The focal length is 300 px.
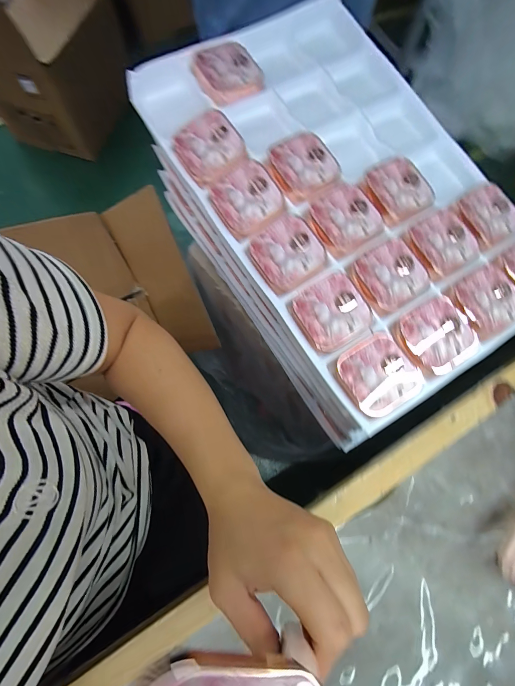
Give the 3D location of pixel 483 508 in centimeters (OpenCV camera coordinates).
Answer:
(25.6, 19.0, 30.2)

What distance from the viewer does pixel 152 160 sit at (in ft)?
4.236

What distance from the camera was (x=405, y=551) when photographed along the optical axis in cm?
27.8

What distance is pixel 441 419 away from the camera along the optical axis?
0.324 meters

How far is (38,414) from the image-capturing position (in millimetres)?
219

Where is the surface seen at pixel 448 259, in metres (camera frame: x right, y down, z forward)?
(0.233, -0.092, 0.376)

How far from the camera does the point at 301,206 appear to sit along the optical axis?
16.11 inches

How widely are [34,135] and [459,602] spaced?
179.3cm

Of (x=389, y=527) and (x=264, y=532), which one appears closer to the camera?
(x=264, y=532)

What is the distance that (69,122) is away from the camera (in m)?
1.224

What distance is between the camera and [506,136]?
4.487ft

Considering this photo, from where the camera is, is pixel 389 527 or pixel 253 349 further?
pixel 253 349

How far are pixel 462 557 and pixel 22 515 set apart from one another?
398 mm

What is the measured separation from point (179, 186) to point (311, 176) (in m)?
0.238

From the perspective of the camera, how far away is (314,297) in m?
0.357

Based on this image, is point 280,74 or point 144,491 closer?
point 144,491

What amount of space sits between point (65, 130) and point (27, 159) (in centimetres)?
31.2

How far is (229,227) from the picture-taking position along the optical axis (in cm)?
39.8

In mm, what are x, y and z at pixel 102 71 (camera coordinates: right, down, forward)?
(-479, -820, 1128)

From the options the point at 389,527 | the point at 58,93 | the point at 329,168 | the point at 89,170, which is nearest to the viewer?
the point at 389,527

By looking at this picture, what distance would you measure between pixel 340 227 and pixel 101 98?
1.158 m

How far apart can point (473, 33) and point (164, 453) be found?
1801mm

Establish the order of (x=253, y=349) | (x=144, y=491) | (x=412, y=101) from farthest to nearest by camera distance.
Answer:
(x=253, y=349)
(x=412, y=101)
(x=144, y=491)
